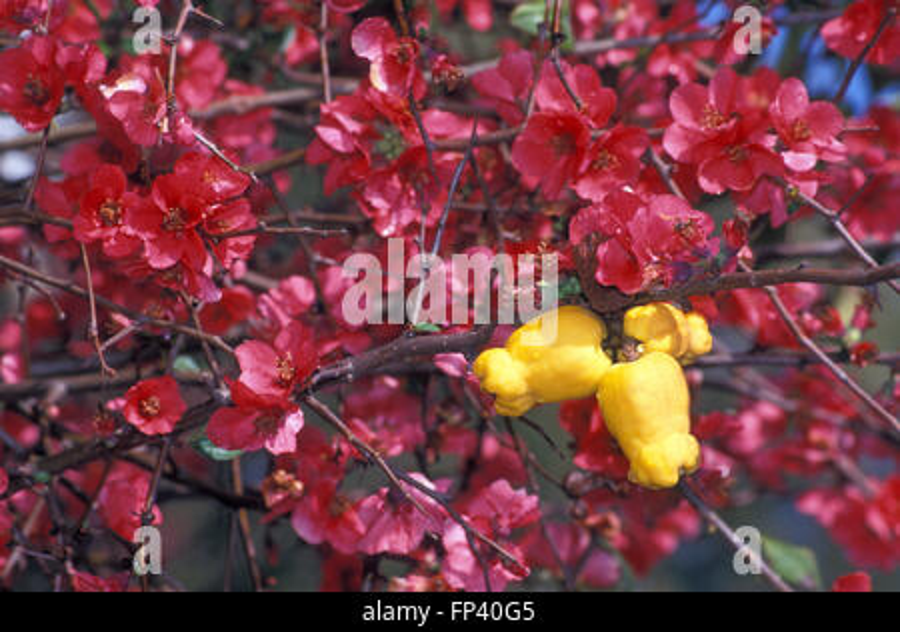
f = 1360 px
is the thin twig seen at (733,537) nearer to camera compared to the yellow quince fruit seen at (547,361) -> No.
camera to the yellow fruit cluster seen at (617,387) distance pls -> 42.4 centimeters.
Is it the case that point (259,135) is closer to the camera than point (493,79)? -> No.
I want to know how far the yellow fruit cluster seen at (617,387) is from the yellow quince fruit seen at (547,361). -> 2.3 centimeters.
